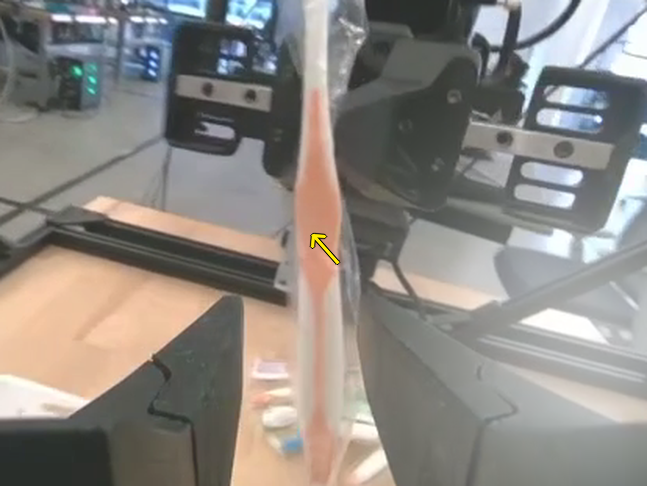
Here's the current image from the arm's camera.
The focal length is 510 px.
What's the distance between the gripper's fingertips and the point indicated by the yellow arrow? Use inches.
1.0 in.

